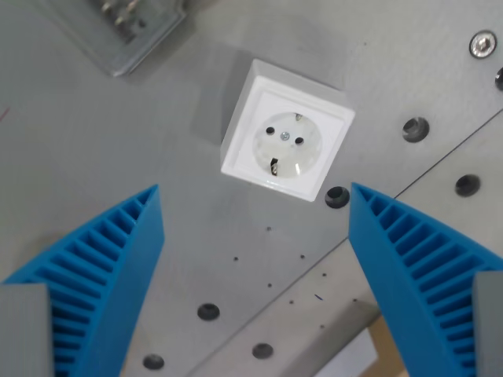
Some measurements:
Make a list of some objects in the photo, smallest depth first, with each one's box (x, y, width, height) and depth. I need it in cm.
- clear plastic box: [44, 0, 141, 76], 27.8 cm
- white power socket: [221, 60, 134, 141], 28.8 cm
- metal screw: [469, 31, 28, 28], 30.6 cm
- brown cardboard piece: [360, 316, 49, 61], 34.8 cm

